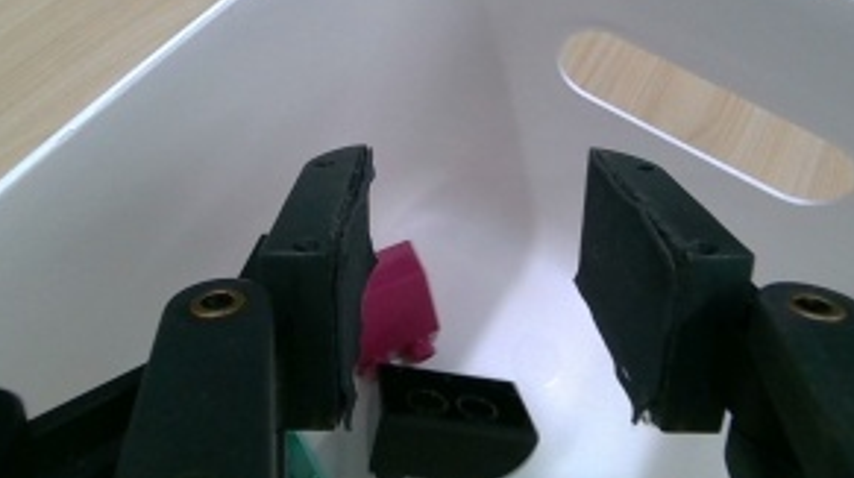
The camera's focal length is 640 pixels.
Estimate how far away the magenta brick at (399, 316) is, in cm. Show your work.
True size ≈ 3.8 cm
Opposite edges: (399, 244), (399, 356)
Size in the image = 356 - 244 = 112 px
Depth = focal length * true size / size in the image = 640 * 3.8 / 112 = 21.7 cm
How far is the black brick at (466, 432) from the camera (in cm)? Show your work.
True size ≈ 4.7 cm
Opposite edges: (380, 423), (535, 440)
Size in the image = sqrt((535 - 380)^2 + (440 - 423)^2) = 156 px
Depth = focal length * true size / size in the image = 640 * 4.7 / 156 = 19.3 cm
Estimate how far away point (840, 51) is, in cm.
13.8
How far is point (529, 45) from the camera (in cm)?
18.5
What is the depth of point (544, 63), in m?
0.187
